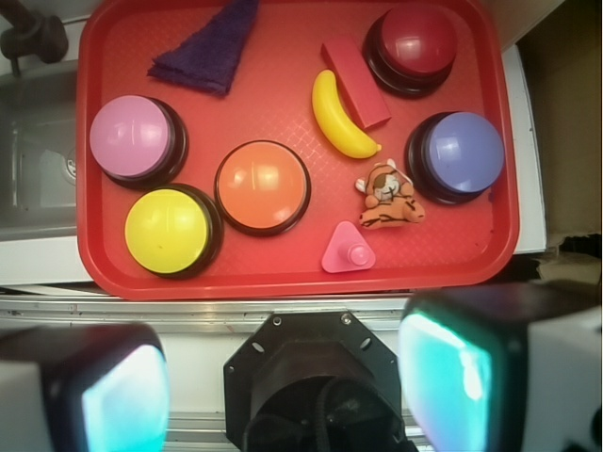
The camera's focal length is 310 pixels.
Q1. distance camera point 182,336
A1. Approximately 11.2 inches

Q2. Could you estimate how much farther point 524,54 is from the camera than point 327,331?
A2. Approximately 1.7 inches

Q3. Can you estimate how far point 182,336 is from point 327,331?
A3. Approximately 5.3 inches

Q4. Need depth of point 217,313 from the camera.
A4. Approximately 11.2 inches

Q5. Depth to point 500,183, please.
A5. Approximately 11.2 inches

